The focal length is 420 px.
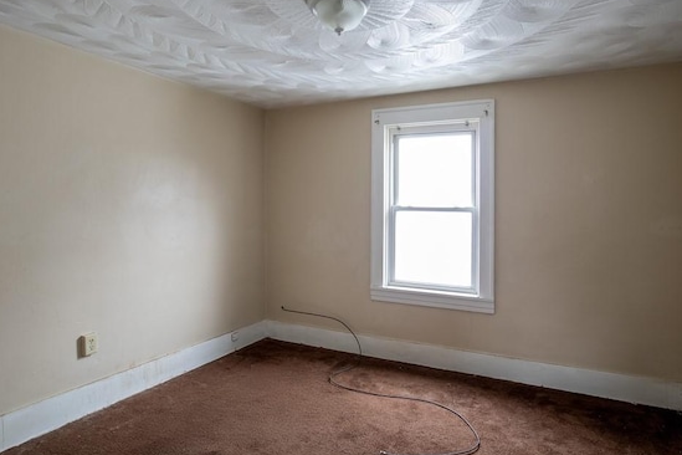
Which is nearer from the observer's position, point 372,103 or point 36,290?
point 36,290

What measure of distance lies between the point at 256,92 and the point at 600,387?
336 cm

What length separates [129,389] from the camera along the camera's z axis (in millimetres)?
2902

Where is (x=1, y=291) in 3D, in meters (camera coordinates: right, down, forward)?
(-1.77, 0.33, 2.26)

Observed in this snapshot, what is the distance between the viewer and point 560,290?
297 cm

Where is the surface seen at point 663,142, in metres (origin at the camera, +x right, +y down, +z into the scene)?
(2.08, -0.55, 2.66)

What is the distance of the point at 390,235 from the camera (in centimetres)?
363

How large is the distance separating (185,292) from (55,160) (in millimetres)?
1328

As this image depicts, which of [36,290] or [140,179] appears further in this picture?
[140,179]

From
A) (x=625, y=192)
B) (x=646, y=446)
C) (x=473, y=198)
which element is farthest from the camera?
(x=473, y=198)

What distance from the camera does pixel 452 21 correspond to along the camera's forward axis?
2.07 meters

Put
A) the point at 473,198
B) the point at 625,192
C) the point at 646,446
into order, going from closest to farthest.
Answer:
the point at 646,446 → the point at 625,192 → the point at 473,198

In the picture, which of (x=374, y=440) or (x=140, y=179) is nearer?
(x=374, y=440)

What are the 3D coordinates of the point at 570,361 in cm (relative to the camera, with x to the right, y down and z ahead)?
(162, 94, 295)

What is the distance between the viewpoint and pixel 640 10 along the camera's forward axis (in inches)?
75.9

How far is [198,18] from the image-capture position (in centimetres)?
208

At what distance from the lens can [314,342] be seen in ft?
12.9

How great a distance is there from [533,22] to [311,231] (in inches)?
97.1

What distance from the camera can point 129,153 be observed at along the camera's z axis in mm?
2879

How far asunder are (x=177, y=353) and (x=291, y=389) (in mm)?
952

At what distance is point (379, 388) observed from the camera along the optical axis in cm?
303

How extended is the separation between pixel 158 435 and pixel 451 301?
2.18 m

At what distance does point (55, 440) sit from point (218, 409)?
33.7 inches
